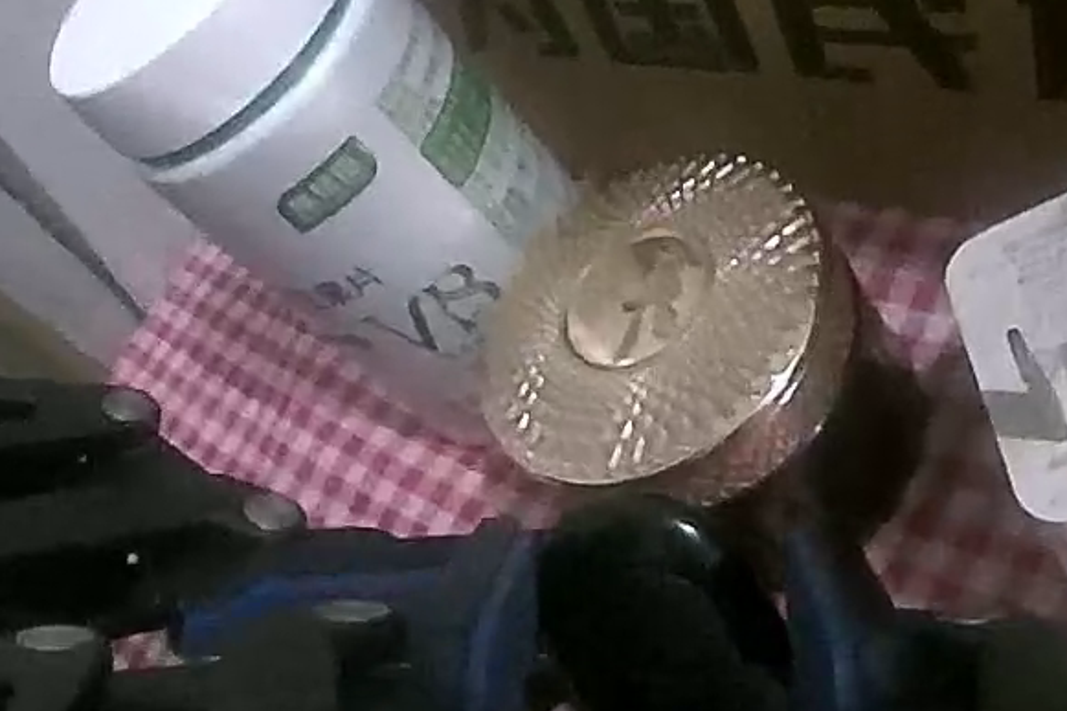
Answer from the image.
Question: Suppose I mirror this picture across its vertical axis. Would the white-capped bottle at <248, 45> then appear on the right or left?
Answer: Right.

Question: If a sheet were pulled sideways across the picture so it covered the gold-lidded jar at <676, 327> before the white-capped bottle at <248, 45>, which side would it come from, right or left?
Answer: Right.

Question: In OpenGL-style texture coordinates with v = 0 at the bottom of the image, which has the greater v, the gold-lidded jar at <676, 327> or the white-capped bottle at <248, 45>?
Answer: The white-capped bottle.

